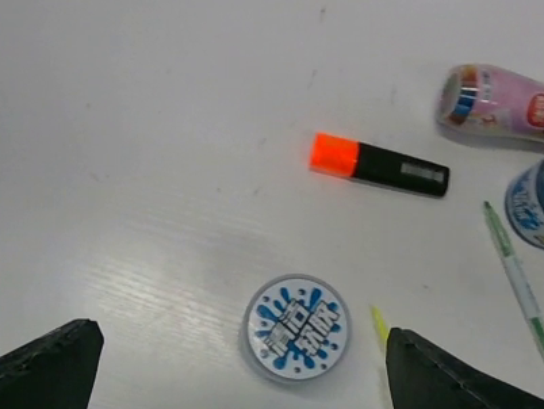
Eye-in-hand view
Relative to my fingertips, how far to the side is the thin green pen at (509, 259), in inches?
7 in right, more or less.
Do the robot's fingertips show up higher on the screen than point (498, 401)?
Yes.
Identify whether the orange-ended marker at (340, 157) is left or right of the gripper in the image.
The answer is right.
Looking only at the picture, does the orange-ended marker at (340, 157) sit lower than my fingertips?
No.
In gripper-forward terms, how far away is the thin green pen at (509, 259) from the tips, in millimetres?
180 mm or so.
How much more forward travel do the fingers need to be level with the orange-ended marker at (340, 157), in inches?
Around 9 in forward.
